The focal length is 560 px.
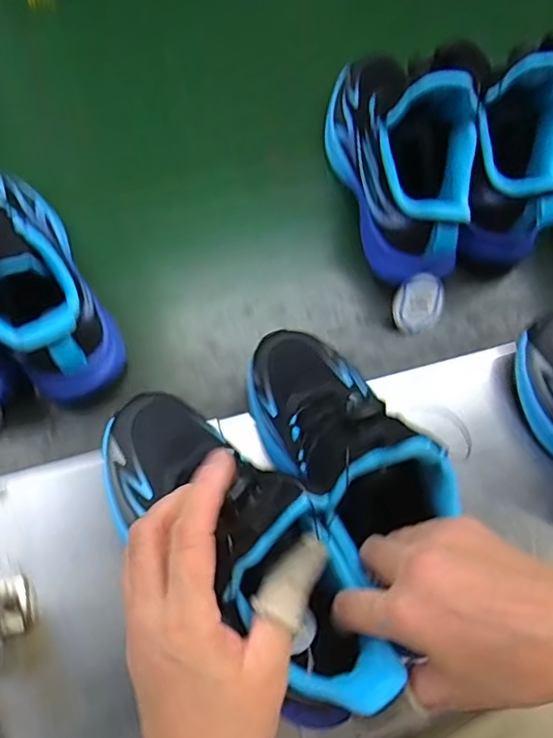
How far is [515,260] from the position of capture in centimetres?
50.6

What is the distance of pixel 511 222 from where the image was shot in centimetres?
47.0

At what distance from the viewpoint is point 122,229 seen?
51.5 centimetres

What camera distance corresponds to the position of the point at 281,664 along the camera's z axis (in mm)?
249

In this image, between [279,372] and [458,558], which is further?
[279,372]

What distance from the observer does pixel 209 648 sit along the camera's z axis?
23.4 cm

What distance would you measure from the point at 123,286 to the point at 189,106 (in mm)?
205

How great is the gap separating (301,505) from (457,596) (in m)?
0.080

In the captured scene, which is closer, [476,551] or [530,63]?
[476,551]

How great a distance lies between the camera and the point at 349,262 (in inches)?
20.33

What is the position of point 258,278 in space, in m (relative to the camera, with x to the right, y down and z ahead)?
(-0.016, -0.080, 0.498)

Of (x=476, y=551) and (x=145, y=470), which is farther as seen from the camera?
(x=145, y=470)

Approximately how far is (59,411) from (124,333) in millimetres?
83

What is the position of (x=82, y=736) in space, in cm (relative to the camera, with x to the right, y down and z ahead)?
(-12.5, 23.6, 36.1)

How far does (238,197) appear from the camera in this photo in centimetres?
52.9

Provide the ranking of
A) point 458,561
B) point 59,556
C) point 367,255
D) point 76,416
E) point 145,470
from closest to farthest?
1. point 458,561
2. point 145,470
3. point 59,556
4. point 76,416
5. point 367,255

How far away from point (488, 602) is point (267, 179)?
0.411m

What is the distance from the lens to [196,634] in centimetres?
23.4

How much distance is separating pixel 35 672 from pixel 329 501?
0.240 metres

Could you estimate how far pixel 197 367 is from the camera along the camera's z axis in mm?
471

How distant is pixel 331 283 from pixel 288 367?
5.20 inches

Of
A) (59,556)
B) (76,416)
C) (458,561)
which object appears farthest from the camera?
(76,416)

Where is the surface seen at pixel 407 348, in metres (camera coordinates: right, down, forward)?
(0.114, -0.018, 0.488)
